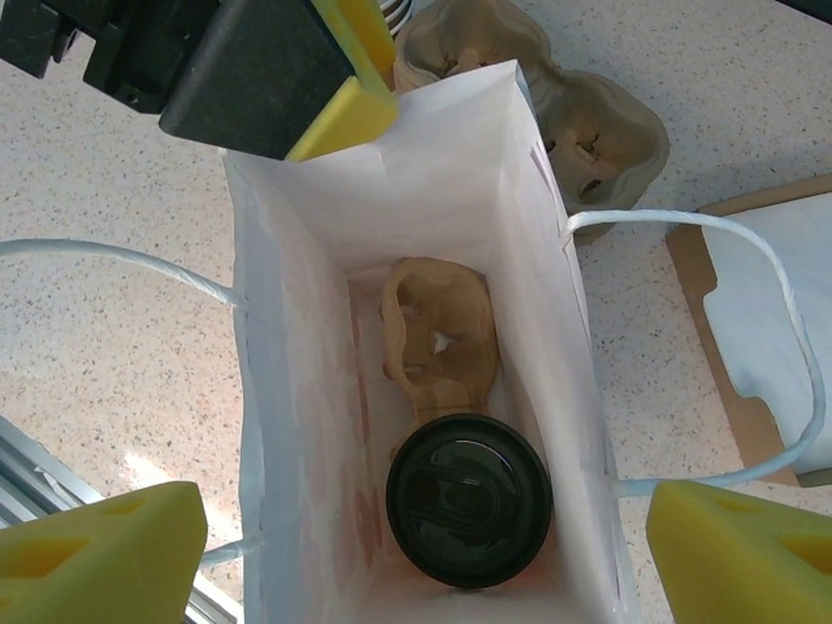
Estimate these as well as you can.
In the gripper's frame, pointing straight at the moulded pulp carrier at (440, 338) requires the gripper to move down.
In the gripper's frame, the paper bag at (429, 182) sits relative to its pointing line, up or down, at 2.4 centimetres up.
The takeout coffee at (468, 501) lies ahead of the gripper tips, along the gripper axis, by 12.5 centimetres.
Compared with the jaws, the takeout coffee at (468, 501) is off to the right.
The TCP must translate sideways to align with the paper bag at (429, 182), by 0.3 centimetres to the right.
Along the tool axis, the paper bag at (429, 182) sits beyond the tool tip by 17.1 centimetres.
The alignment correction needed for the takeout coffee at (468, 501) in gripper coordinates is 2.4 centimetres to the right and 12.9 centimetres down.
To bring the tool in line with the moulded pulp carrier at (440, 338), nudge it right.
